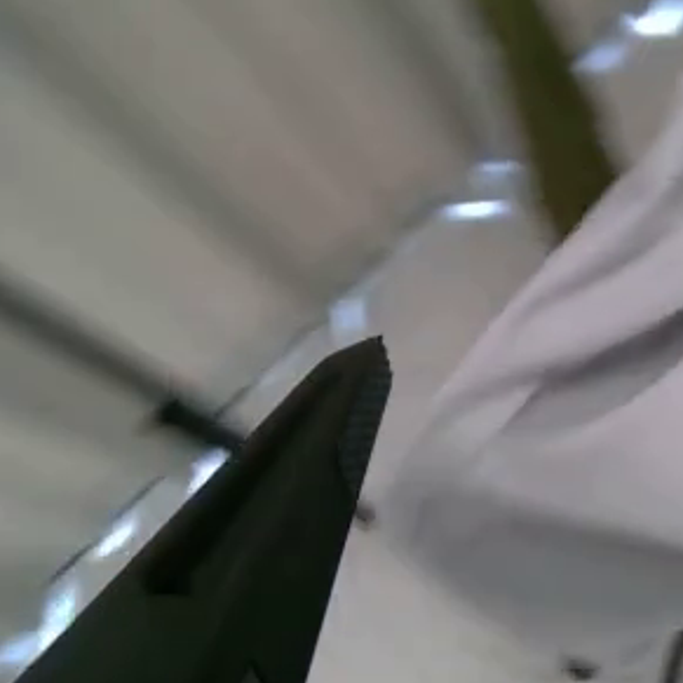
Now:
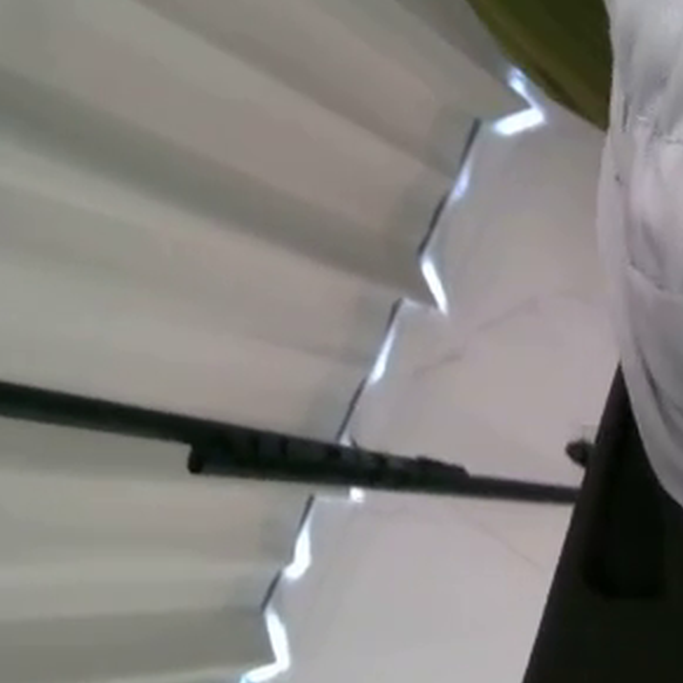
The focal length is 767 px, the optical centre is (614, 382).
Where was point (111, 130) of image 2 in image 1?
[117, 91]
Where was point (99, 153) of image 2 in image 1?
[97, 107]
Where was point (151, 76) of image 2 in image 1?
[173, 60]
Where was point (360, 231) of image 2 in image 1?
[301, 251]
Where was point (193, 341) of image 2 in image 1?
[105, 298]
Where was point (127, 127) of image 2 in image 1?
[132, 94]
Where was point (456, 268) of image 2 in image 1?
[376, 313]
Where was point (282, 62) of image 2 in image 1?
[293, 88]
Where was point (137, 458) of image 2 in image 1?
[3, 390]
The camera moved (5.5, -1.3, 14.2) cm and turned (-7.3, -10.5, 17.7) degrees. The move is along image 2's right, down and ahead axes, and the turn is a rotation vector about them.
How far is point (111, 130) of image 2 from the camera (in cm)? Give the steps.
In image 1: (117, 91)
Lens distortion: too large to triangulate
Depth by eye ≈ 105.0 cm
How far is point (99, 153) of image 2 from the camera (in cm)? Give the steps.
In image 1: (97, 107)
Lens distortion: too large to triangulate
Depth by eye ≈ 104.4 cm
